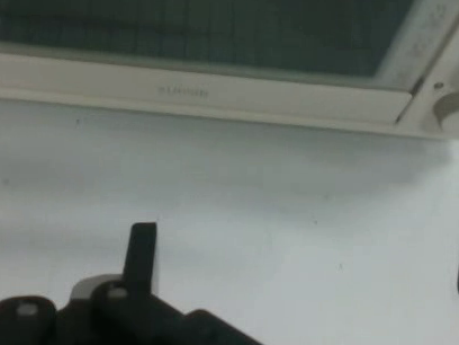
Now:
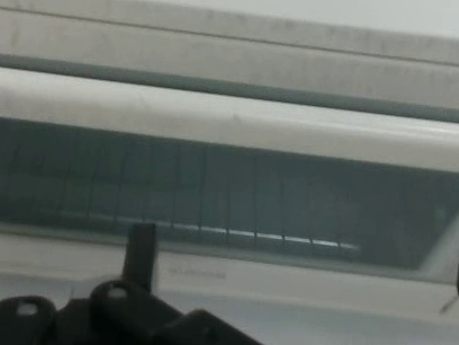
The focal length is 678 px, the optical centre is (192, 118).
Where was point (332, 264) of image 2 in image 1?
[301, 75]
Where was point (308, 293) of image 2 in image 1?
[280, 108]
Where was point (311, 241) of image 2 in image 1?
[282, 52]
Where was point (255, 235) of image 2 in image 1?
[234, 48]
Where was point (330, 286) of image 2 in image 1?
[299, 99]
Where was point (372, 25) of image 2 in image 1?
out of view
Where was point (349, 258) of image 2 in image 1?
[315, 69]
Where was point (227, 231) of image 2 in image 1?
[210, 46]
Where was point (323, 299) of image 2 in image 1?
[293, 114]
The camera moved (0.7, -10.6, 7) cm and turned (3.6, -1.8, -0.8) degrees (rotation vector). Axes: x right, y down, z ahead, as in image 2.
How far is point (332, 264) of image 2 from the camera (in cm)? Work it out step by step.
Match in image 1: (301, 75)
Lens distortion: small
Without the rotation = (301, 75) rotated by (-3.6, 1.8, 0.8) degrees = (323, 119)
Shift in y = 119 - 264 = -145 px
Pixels from centre = 119 - 118 = 1 px
Depth = (focal length · move down - pixels from centre · move ahead) / shift = (678 · (-10.6) - 1 · 7) / (-145) = (-7186.8 - 7) / (-145) = -7193.8 / (-145) = 49.6 cm
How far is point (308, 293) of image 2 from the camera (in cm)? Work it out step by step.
Match in image 1: (280, 108)
Lens distortion: small
Without the rotation = (280, 108) rotated by (-3.6, 1.8, 0.8) degrees = (302, 152)
Shift in y = 152 - 293 = -141 px
Pixels from centre = 152 - 118 = 34 px
Depth = (focal length · move down - pixels from centre · move ahead) / shift = (678 · (-10.6) - 34 · 7) / (-141) = (-7186.8 - 238) / (-141) = -7424.8 / (-141) = 52.7 cm
